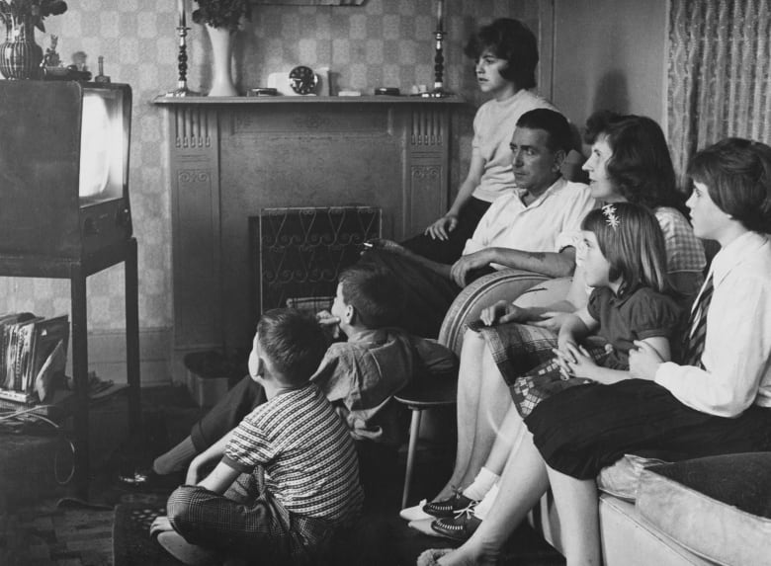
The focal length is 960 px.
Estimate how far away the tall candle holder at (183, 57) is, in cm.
423.8
